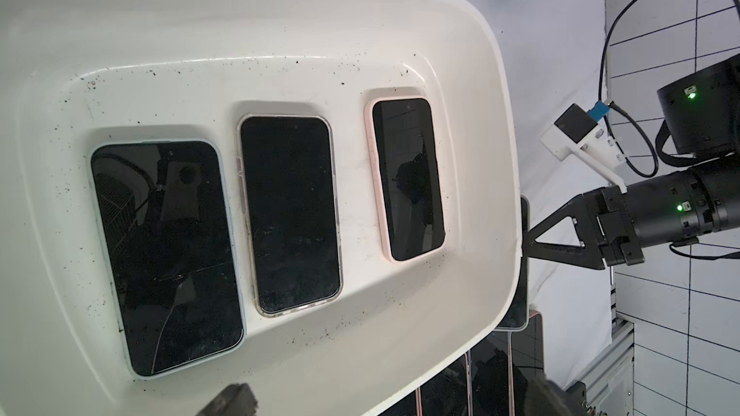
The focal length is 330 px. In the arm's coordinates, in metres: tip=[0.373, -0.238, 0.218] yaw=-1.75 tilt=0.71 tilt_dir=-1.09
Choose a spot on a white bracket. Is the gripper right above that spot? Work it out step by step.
White bracket: at (604, 149)
Where the gripper would land: (240, 265)
Offset right in the picture ~ 0.282 m
Offset up in the picture ~ 0.086 m
Picture right, in the arm's axes = (cos(yaw), sin(yaw)) = (cos(-1.75), sin(-1.75)) = (-0.178, -0.984)
Picture up, in the arm's axes = (-sin(yaw), cos(yaw)) = (0.984, -0.178)
Move = offset right * picture right + offset up * picture up = 0.282 * (-0.178, -0.984) + 0.086 * (0.984, -0.178) = (0.034, -0.293) m
New position = tip + move = (0.373, -0.238) + (0.034, -0.293) = (0.407, -0.531) m
Length of the move = sqrt(0.034**2 + (-0.293)**2) = 0.295 m
Lined up (within 0.02 m)? 0.295 >= 0.02, so no
